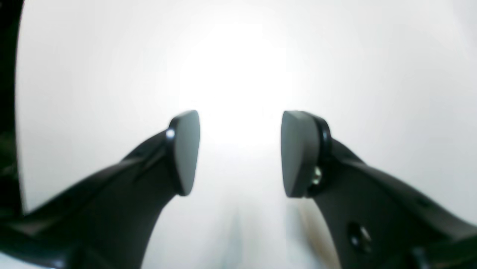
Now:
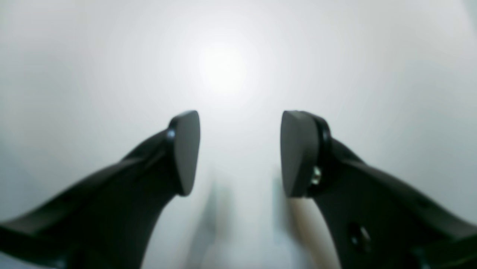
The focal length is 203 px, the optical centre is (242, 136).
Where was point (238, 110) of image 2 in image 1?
[277, 172]
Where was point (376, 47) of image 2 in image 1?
[395, 103]
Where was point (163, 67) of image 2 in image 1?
[207, 140]
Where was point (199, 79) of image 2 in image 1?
[239, 148]
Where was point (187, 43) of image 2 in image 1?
[225, 117]
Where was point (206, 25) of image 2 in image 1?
[240, 99]
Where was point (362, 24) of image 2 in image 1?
[379, 84]
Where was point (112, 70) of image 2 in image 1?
hidden
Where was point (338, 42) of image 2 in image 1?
[359, 103]
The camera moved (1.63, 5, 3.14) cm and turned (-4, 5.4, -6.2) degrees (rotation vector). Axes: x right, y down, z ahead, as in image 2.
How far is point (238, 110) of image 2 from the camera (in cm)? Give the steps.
In image 1: (277, 172)
Lens distortion: small
Corrected for the turn = (277, 172) rotated by (4, -5.4, 6.2) degrees = (254, 160)
Disparity in y = 160 − 110 = 50 px
Pixels from centre = 160 − 136 = 24 px
Depth = (focal length × move down − pixels from centre × move ahead) ÷ disparity = (203 × 5 − 24 × 3.14) ÷ 50 = (1015 − 75.36) ÷ 50 = 939.64 ÷ 50 = 18.8 cm
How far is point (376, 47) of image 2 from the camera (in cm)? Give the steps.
In image 1: (395, 103)
Lens distortion: small
Corrected for the turn = (395, 103) rotated by (4, -5.4, 6.2) degrees = (372, 106)
Disparity in y = 106 − 47 = 59 px
Pixels from centre = 106 − 136 = -30 px
Depth = (focal length × move down − pixels from centre × move ahead) ÷ disparity = (203 × 5 − (-30) × 3.14) ÷ 59 = (1015 − (-94.2)) ÷ 59 = 1109.2 ÷ 59 = 18.8 cm
